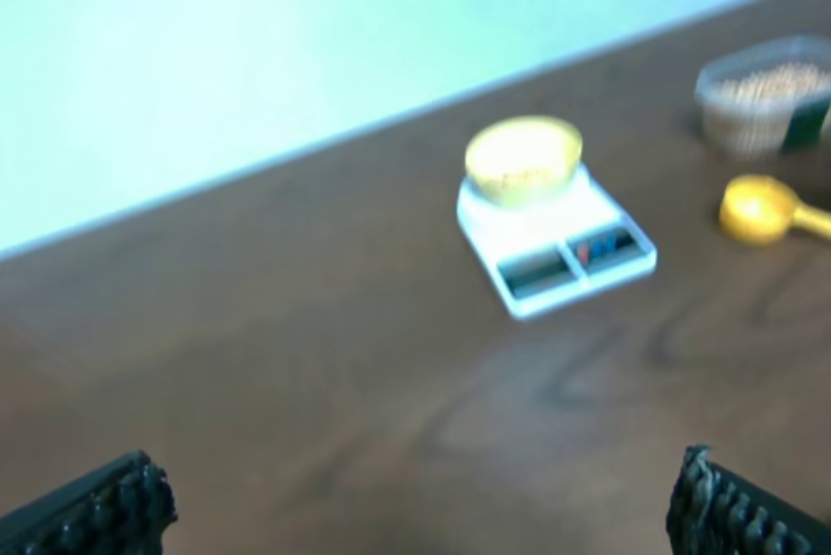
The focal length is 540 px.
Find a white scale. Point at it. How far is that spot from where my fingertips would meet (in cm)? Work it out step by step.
Where the fingertips would meet: pixel (417, 489), depth ≈ 9.5 cm
White scale: pixel (563, 247), depth ≈ 53.5 cm
Ahead = object depth - fingertip depth = 53.5 - 9.5 = 44.0 cm
Right of the fingertips ≈ 14.1 cm
Down from the fingertips ≈ -8.5 cm
Straight-line distance = √(ahead² + right² + down²) = √(44.0² + 14.1² + (-8.5)²) = 47.0 cm
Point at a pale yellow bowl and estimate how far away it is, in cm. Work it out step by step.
Position in the image: (523, 154)
Edges: (465, 161), (578, 161)
Size in the image = 578 - 465 = 113 px
True size ≈ 11.6 cm
Distance = focal length · true size / size in the image = 540 · 11.6 / 113 = 55.4 cm
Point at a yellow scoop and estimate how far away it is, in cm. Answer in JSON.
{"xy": [762, 207], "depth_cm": 50.4}
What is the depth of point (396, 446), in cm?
44.1
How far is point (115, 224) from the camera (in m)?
0.799
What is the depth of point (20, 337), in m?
0.650
